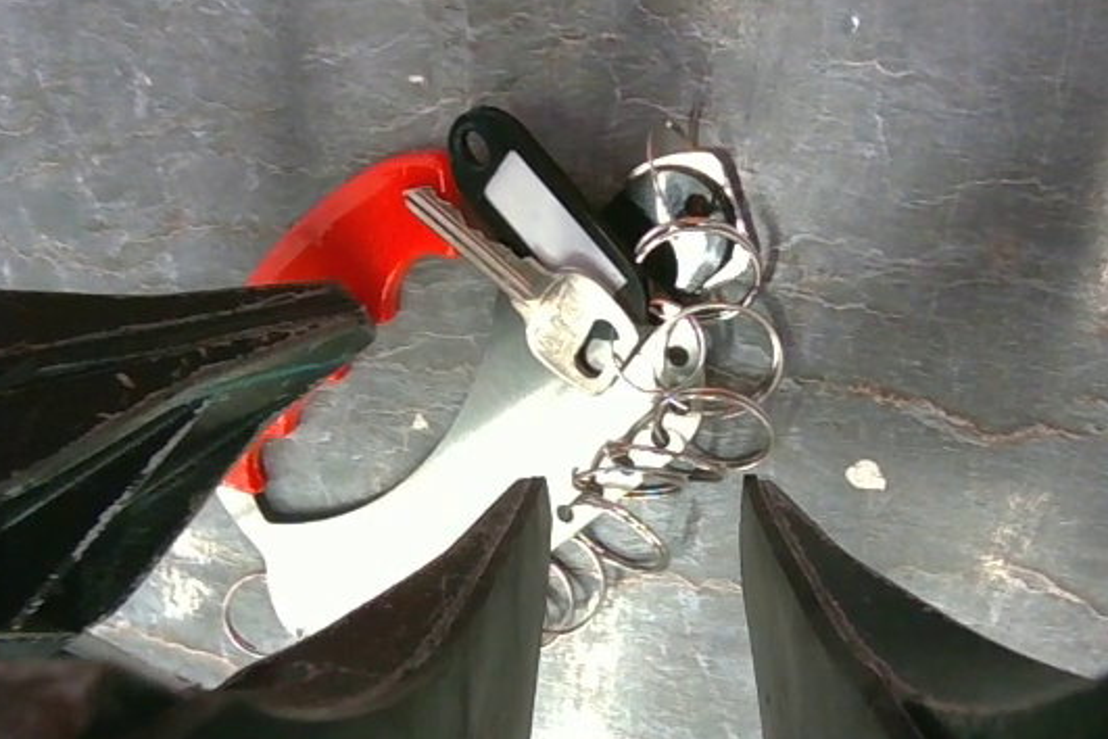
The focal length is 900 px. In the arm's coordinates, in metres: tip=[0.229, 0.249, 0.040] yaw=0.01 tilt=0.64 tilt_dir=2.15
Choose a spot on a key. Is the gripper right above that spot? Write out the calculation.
Key: pixel (570, 310)
Going straight down, the gripper lands at: (702, 435)
Offset right in the picture ≈ -0.022 m
Offset up in the picture ≈ 0.026 m
Picture right, in the arm's axes = (cos(yaw), sin(yaw)) = (cos(0.01), sin(0.01)) = (1.000, 0.010)
Picture up, in the arm's axes = (-sin(yaw), cos(yaw)) = (-0.010, 1.000)
Move = offset right * picture right + offset up * picture up = -0.022 * (1.000, 0.010) + 0.026 * (-0.010, 1.000) = (-0.022, 0.026) m
Goal = tip + move = (0.229, 0.249) + (-0.022, 0.026) = (0.207, 0.275) m
Length of the move = sqrt((-0.022)^2 + 0.026^2) = 0.034 m
Lined up (within 0.02 m)? 0.034 >= 0.02, so no
